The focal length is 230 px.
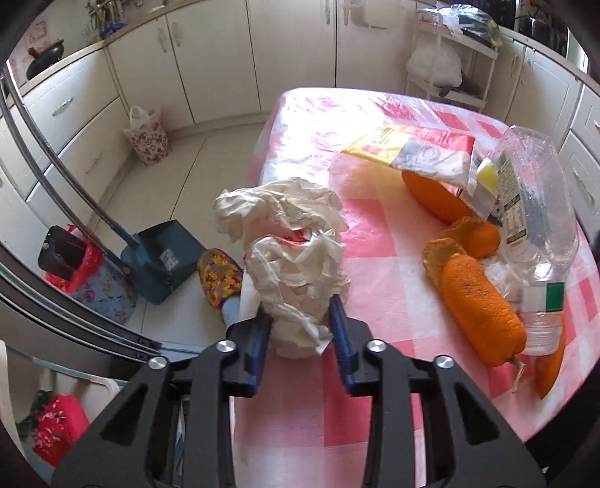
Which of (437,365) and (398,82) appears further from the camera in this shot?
(398,82)

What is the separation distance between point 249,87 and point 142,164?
68.8cm

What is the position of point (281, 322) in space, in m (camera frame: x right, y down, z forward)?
(-0.008, 0.036, 0.101)

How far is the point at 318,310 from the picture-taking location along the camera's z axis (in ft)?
0.35

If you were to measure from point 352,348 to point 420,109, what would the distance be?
38.2cm

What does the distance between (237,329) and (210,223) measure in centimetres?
70.6

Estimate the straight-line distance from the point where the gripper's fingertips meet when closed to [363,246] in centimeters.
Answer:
5.9

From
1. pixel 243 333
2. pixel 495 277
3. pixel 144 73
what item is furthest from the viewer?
pixel 144 73

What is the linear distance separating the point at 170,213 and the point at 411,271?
85.8cm

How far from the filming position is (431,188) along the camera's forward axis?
0.525ft

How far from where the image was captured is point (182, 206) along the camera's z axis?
2.582 ft

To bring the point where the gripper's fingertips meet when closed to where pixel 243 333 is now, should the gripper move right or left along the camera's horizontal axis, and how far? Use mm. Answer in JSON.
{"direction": "left", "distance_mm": 22}

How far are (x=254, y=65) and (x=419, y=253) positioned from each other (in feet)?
3.50

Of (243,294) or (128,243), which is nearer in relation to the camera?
(243,294)

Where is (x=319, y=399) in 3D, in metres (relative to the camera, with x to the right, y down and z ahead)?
(0.011, 0.079, 0.097)

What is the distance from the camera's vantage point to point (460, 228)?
0.13m

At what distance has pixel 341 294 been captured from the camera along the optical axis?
0.12 meters

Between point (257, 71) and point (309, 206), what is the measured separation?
1.05 meters

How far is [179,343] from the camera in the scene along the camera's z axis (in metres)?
0.51

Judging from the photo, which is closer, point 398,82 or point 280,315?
point 280,315

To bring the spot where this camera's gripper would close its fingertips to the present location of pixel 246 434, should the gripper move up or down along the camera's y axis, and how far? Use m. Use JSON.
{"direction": "down", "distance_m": 0.063}

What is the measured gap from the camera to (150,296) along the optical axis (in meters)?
0.54

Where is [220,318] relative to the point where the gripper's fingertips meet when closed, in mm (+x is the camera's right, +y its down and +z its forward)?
(-169, 127, 337)

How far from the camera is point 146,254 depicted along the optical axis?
19.61 inches

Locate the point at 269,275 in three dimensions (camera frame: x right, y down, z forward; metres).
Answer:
(-0.012, 0.013, 0.095)

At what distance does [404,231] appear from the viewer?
15.9cm

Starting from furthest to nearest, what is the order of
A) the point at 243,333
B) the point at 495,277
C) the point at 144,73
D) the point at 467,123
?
the point at 144,73 → the point at 467,123 → the point at 495,277 → the point at 243,333
